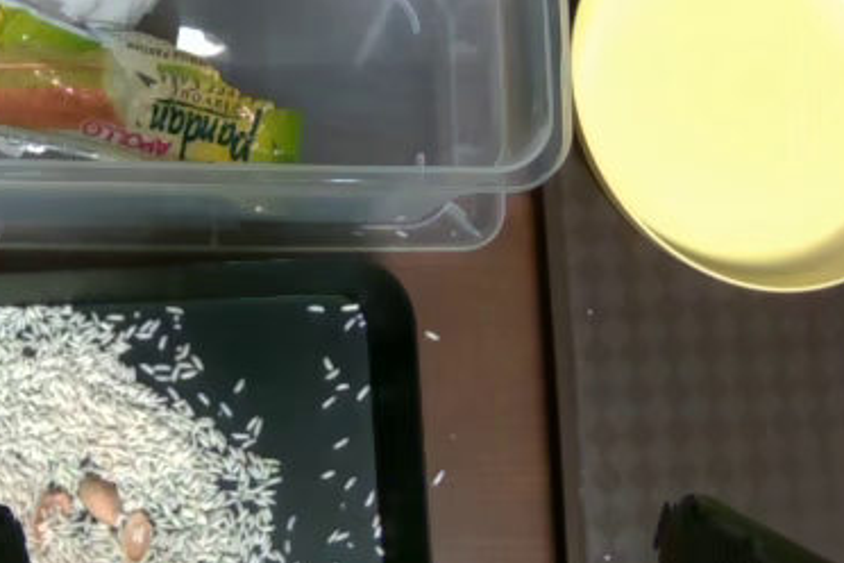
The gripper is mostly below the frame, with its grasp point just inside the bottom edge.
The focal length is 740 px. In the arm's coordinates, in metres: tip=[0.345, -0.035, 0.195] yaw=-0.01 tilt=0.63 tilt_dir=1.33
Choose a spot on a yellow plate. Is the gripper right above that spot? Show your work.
Yellow plate: at (763, 98)
Spot straight below the gripper: (249, 441)
Error right in the picture ≈ 0.234 m
Error up in the picture ≈ 0.156 m
Picture right, in the arm's axes = (cos(yaw), sin(yaw)) = (cos(-0.01), sin(-0.01)) = (1.000, -0.010)
Picture up, in the arm's axes = (-sin(yaw), cos(yaw)) = (0.010, 1.000)
Move = error right × picture right + error up × picture up = 0.234 × (1.000, -0.010) + 0.156 × (0.010, 1.000) = (0.236, 0.154) m
New position = tip + move = (0.345, -0.035) + (0.236, 0.154) = (0.581, 0.119) m
Length of the move = √(0.236² + 0.154²) = 0.282 m
Lined up (within 0.02 m)? 0.282 ≥ 0.02, so no
